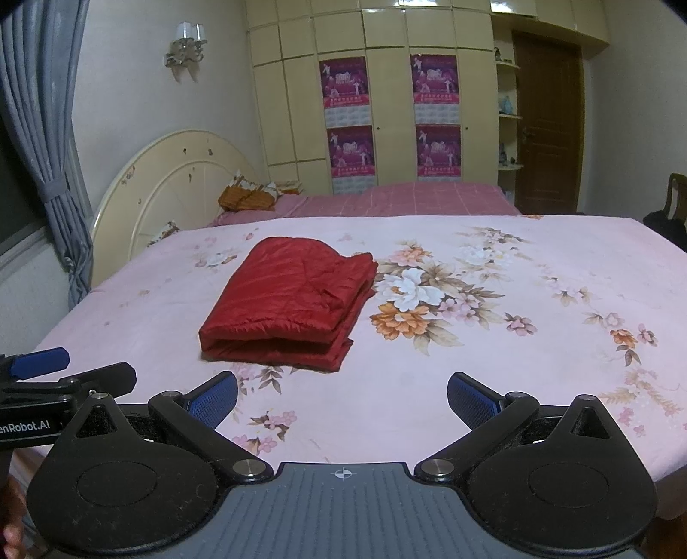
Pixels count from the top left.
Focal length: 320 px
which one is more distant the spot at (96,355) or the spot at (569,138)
the spot at (569,138)
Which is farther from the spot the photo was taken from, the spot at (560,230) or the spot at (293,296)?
the spot at (560,230)
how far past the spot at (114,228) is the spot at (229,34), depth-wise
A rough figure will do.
66 cm
